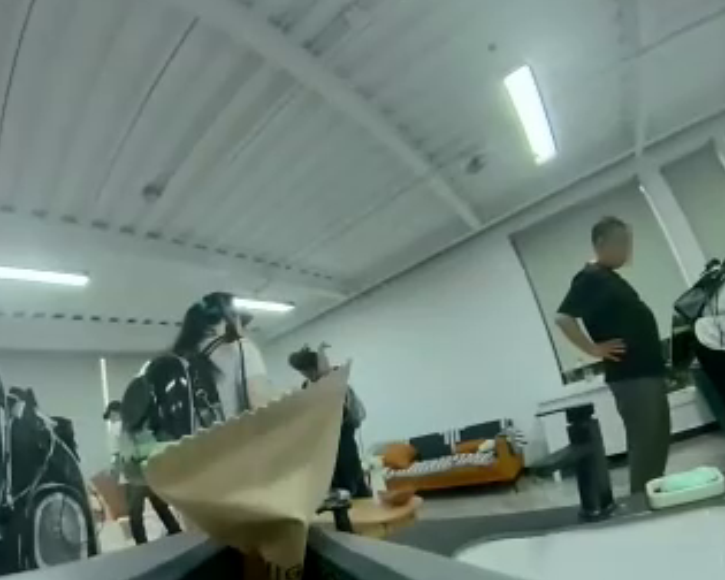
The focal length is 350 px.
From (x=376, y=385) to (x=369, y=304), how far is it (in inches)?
43.33

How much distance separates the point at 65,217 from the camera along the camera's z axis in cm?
205.5

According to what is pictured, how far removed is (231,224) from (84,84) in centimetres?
171.0

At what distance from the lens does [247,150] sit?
92.02 inches

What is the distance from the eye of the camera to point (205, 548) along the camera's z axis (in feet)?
0.23

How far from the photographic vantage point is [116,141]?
5.866 feet

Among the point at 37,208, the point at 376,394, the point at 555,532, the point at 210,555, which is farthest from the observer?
the point at 376,394

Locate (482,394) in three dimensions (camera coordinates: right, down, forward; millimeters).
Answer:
(1403, 1143, 3923)

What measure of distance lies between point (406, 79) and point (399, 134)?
38.3 centimetres

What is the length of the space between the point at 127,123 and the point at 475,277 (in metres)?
3.73

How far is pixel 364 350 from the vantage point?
188.11 inches

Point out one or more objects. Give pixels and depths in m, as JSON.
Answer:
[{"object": "bag", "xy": [265, 466], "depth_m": 0.079}]

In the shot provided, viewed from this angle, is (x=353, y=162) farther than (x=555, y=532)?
Yes

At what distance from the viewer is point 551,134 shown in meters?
2.61

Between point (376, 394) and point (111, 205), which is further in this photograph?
point (376, 394)

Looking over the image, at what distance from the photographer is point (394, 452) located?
3856 millimetres

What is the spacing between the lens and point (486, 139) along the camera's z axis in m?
3.03

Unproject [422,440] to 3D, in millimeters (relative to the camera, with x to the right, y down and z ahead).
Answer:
(798, 1810, 4102)
